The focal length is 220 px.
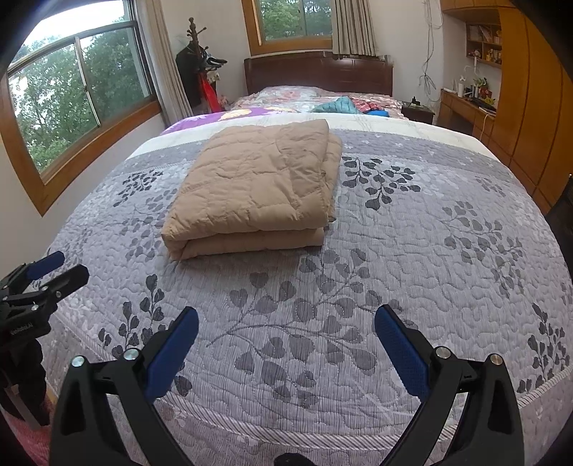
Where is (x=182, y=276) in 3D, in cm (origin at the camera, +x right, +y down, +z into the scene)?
(-14.6, 4.5, 28.2)

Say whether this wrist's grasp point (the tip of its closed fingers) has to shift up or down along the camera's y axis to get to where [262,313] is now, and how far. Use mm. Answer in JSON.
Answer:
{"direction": "down", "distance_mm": 42}

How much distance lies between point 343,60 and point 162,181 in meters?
2.781

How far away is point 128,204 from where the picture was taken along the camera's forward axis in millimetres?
452

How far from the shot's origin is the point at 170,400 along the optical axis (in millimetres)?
183

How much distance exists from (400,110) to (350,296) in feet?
8.508

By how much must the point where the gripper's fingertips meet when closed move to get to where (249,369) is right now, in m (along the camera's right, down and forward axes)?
(-0.039, 0.093, 0.070)

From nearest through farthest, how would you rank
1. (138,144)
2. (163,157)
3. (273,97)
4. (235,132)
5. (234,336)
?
(234,336) → (235,132) → (163,157) → (138,144) → (273,97)

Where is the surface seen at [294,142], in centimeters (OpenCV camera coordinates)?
(1.3, -15.9, 31.7)

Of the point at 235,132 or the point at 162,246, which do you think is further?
the point at 235,132

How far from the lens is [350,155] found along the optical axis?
0.459 metres

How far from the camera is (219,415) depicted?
17.0 cm

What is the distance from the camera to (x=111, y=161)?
127.6 centimetres

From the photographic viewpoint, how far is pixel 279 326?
22.8 centimetres

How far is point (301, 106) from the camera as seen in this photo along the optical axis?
182.5 centimetres

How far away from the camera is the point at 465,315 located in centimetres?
20.2

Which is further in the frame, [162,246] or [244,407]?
[162,246]

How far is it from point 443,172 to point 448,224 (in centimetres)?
18.7

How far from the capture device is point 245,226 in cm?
24.2

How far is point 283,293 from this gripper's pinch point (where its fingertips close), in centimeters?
12.6

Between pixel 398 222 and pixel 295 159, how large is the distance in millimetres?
183

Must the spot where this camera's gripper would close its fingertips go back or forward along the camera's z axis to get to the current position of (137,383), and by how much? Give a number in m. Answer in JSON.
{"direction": "back", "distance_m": 0.080}

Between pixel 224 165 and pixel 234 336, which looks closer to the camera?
pixel 234 336

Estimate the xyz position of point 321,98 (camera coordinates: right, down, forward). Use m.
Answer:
(0.379, -1.579, 1.984)

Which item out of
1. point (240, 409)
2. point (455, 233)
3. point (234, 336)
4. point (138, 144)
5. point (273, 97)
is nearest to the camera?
point (240, 409)

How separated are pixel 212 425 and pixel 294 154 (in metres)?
0.351

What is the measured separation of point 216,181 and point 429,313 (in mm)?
323
